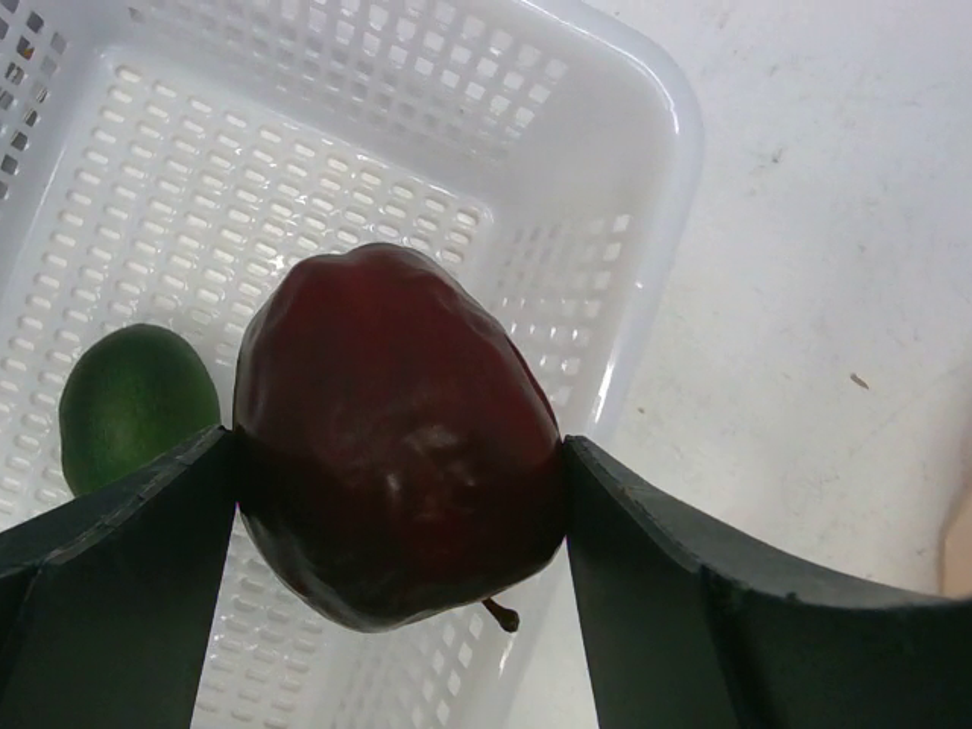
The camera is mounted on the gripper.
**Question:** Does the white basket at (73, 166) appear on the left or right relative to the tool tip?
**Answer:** Left

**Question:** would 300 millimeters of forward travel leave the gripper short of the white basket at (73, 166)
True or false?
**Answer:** False

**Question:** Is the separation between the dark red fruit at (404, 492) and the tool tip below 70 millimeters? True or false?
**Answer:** True

